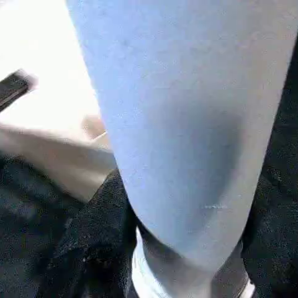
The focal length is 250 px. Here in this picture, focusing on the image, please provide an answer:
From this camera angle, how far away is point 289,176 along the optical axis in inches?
8.52

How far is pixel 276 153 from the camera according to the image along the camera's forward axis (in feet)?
0.773

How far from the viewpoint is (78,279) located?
0.193 feet

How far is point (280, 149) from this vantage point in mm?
238
